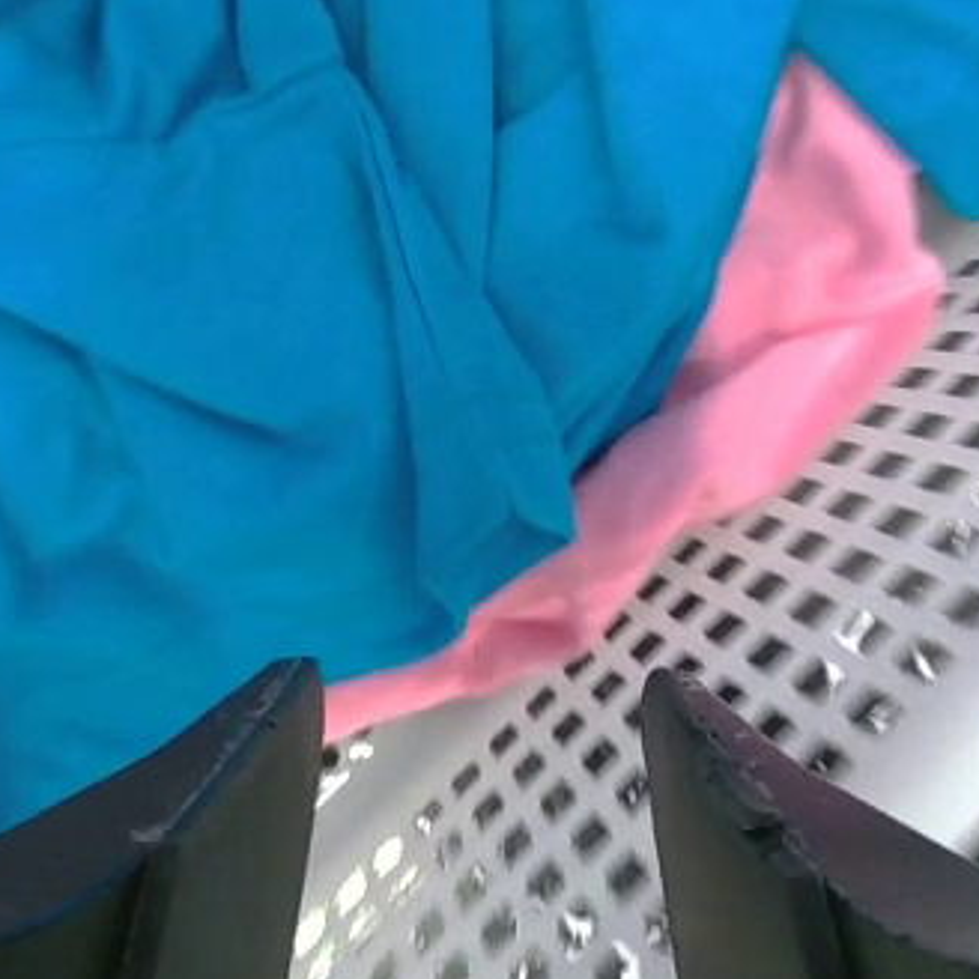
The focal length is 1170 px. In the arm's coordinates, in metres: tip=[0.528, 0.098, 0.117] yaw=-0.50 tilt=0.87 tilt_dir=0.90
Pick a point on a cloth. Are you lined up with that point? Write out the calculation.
Cloth: at (79, 317)
Going straight down, the gripper lands at: (430, 665)
Gap right in the image: about -0.055 m
Gap up in the image: about 0.052 m
Image right, in the arm's axes = (cos(yaw), sin(yaw)) = (cos(-0.50), sin(-0.50)) = (0.878, -0.479)
Image up, in the arm's axes = (-sin(yaw), cos(yaw)) = (0.479, 0.878)
Move = gap right * image right + gap up * image up = -0.055 * (0.878, -0.479) + 0.052 * (0.479, 0.878) = (-0.023, 0.072) m
New position = tip + move = (0.528, 0.098) + (-0.023, 0.072) = (0.505, 0.170) m
Length of the move = sqrt((-0.023)^2 + 0.072^2) = 0.076 m
Lined up (within 0.02 m)? 0.076 >= 0.02, so no
